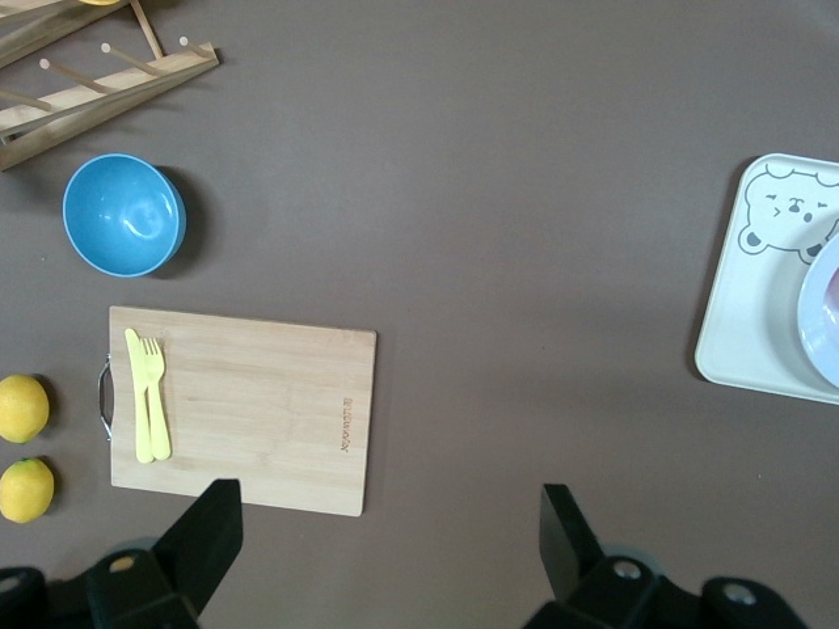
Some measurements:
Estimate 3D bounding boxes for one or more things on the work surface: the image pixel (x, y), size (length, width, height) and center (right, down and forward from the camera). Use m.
blue bowl: [125, 218], [0.127, 0.126, 0.050], [-0.333, -0.112, 0.587] m

